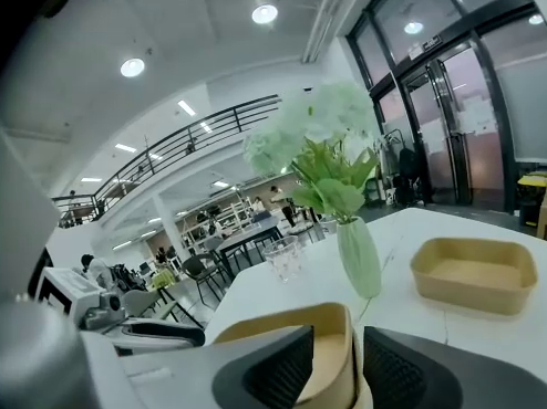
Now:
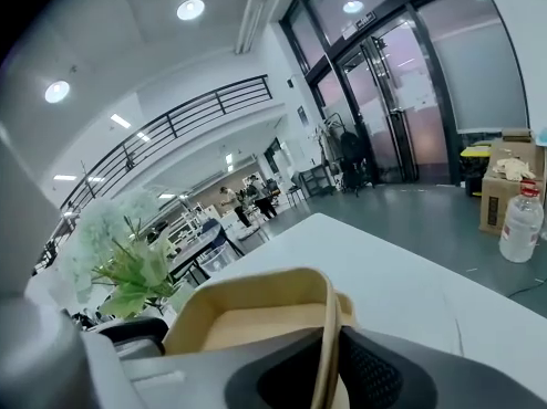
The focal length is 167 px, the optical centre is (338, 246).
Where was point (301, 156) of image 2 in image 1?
hidden
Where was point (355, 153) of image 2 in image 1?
[413, 169]
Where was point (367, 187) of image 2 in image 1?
[418, 205]
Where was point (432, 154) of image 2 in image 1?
[488, 179]
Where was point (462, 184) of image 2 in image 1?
[516, 212]
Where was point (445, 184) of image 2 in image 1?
[498, 210]
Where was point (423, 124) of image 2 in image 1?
[482, 149]
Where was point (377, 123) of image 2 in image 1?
[436, 143]
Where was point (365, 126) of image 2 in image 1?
[424, 145]
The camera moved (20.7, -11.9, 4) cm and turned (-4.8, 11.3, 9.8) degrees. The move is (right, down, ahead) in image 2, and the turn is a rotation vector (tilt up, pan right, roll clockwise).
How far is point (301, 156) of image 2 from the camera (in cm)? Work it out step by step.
Same point in image 1: hidden, so can't triangulate
Depth by eye ≈ 435.4 cm
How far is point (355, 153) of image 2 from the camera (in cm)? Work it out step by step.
Same point in image 1: (413, 169)
Lens distortion: too large to triangulate
Depth by eye ≈ 268.5 cm
